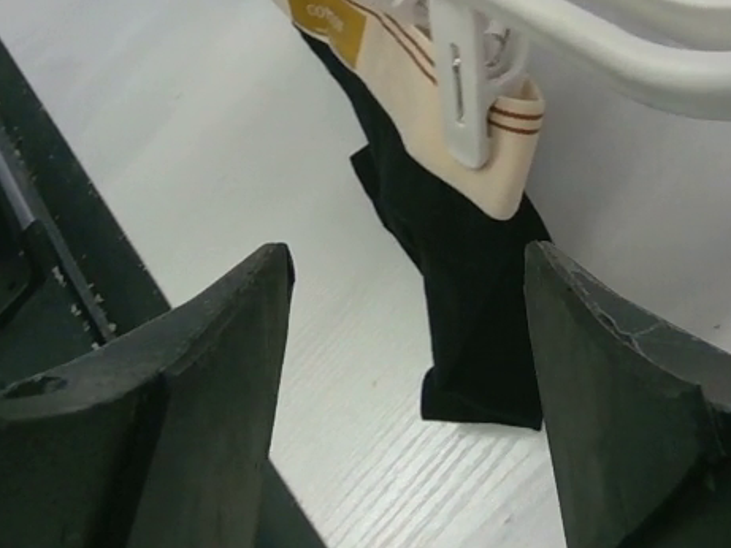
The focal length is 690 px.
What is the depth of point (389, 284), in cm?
32.1
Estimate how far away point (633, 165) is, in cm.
29.7
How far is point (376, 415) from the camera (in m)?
0.296
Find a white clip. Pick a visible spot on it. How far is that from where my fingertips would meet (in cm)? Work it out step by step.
Where the fingertips would meet: pixel (404, 254), depth: about 15.0 cm
White clip: pixel (478, 48), depth: about 15.0 cm
Ahead = object depth - fingertip depth = 15.0 - 15.0 = 0.0 cm
Right of the fingertips: about 1.6 cm
Down from the fingertips: about -4.5 cm
Distance = sqrt(ahead^2 + right^2 + down^2) = sqrt(0.0^2 + 1.6^2 + (-4.5)^2) = 4.8 cm
